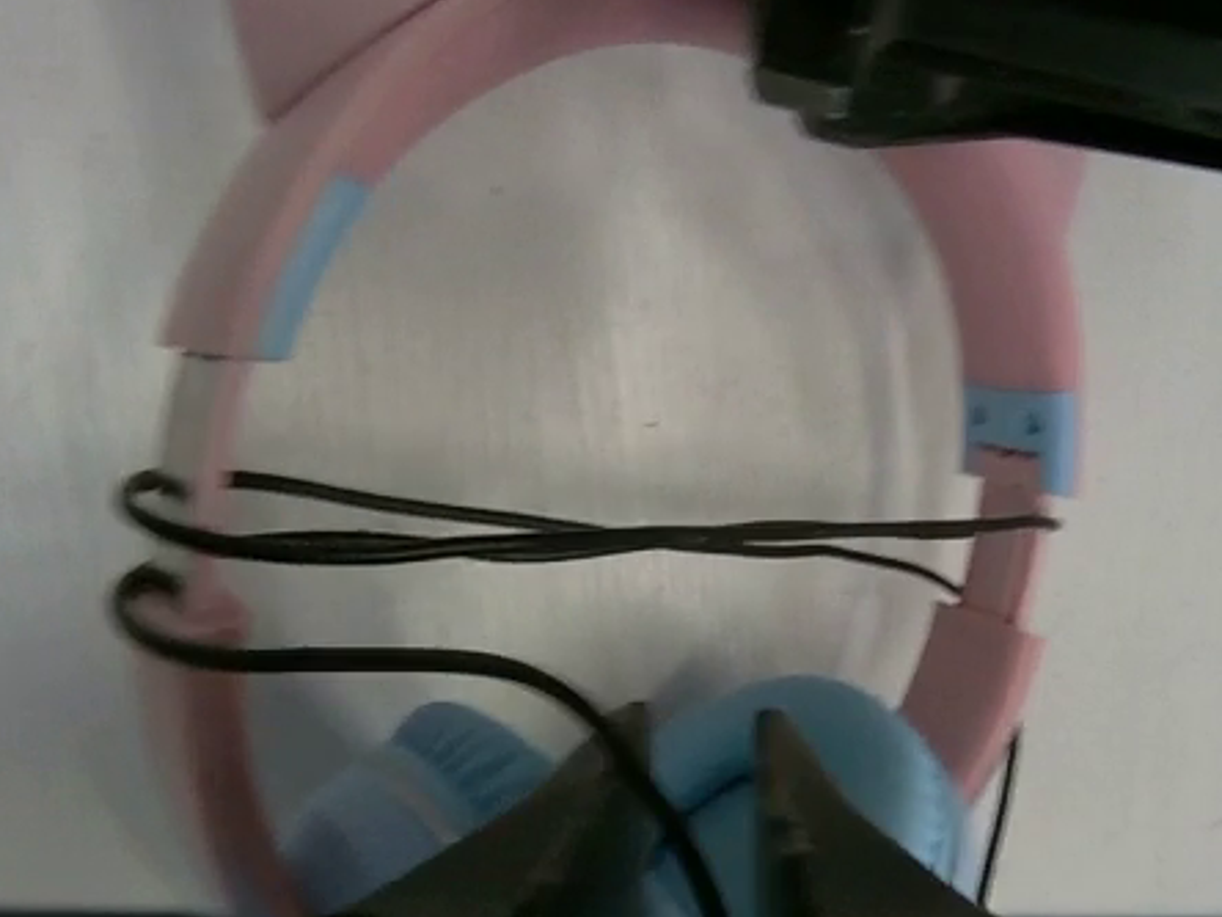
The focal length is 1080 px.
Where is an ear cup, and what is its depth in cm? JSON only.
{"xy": [452, 766], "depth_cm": 15.3}
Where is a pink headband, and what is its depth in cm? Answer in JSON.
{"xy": [367, 45], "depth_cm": 12.1}
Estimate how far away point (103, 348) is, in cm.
17.0
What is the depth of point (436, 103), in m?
0.132
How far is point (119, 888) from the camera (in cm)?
18.7
